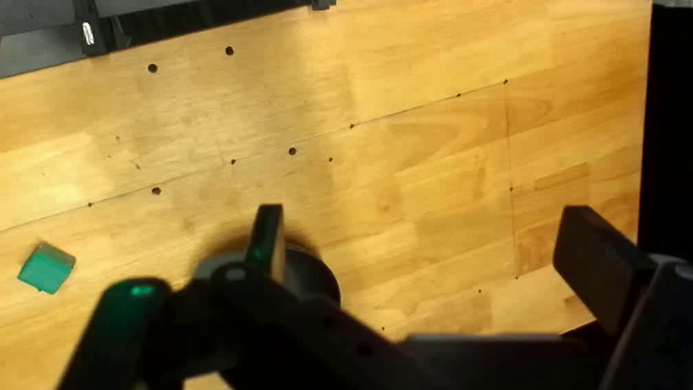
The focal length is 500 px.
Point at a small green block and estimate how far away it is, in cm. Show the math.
Location: (47, 267)
Edge pixels: (36, 288), (57, 249)
Size in the image = √((57 − 36)² + (288 − 249)²) = 44 px
True size ≈ 4.8 cm
Distance from the camera = focal length × true size ÷ size in the image = 500 × 4.8 ÷ 44 = 54.5 cm
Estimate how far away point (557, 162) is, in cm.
70.7
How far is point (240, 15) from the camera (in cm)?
53.9
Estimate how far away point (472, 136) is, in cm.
65.6
